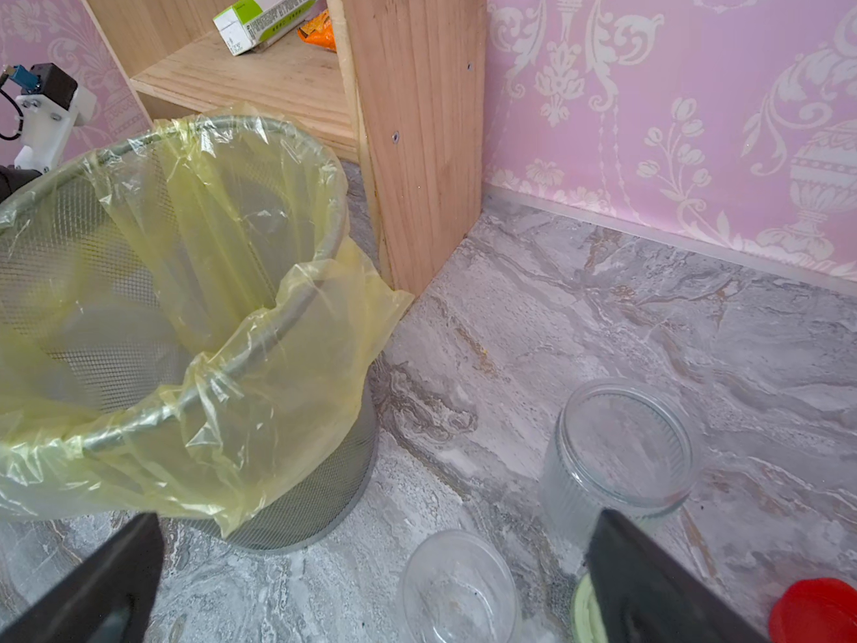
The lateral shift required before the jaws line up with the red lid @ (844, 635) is twelve inches right.
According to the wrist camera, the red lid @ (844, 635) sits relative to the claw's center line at nine inches down.
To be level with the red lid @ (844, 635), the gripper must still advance four inches.
